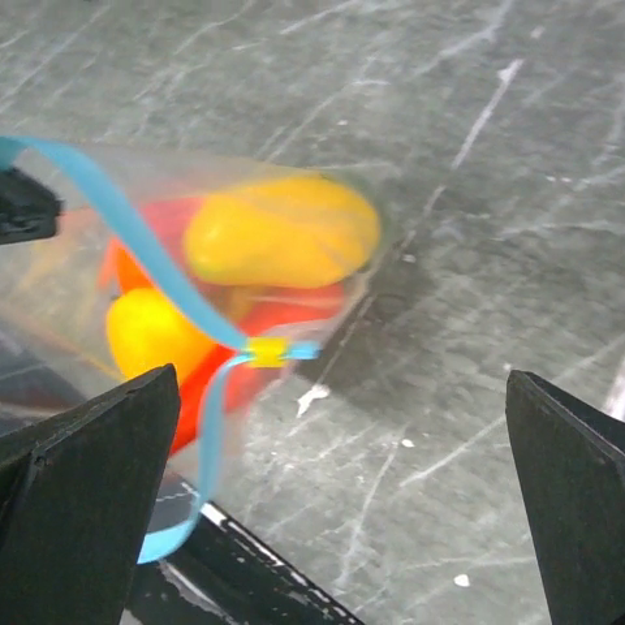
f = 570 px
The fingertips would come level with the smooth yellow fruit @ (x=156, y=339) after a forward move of 11 cm.
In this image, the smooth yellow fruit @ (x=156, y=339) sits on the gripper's left.
